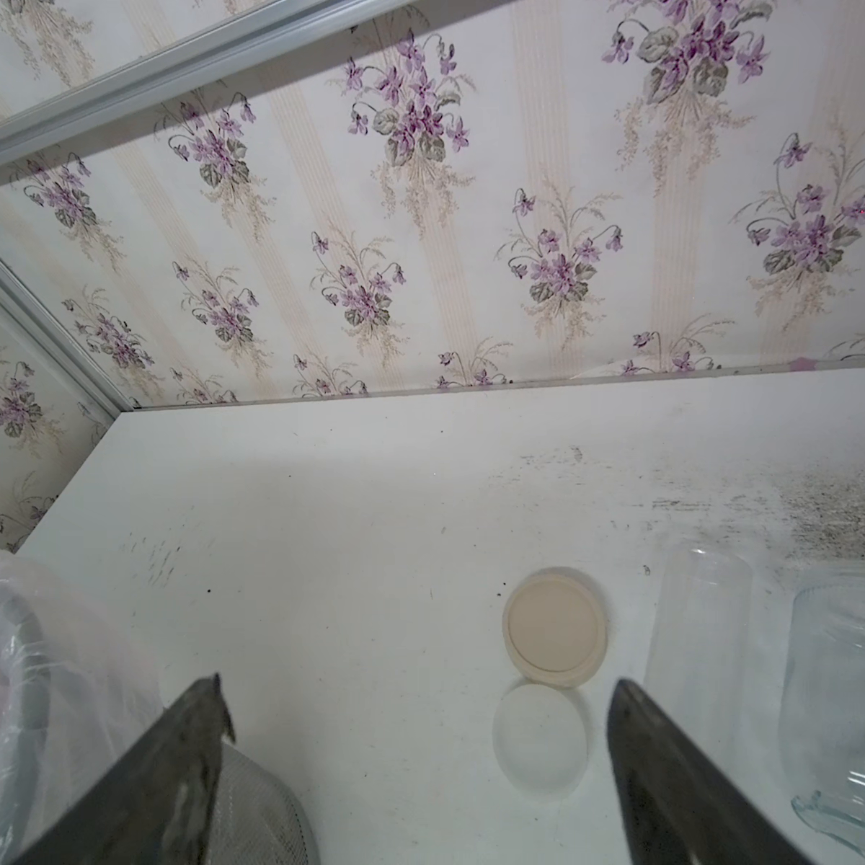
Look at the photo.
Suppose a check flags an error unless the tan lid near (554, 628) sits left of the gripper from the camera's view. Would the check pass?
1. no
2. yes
1
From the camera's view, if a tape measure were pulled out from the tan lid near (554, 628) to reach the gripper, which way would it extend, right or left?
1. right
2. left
2
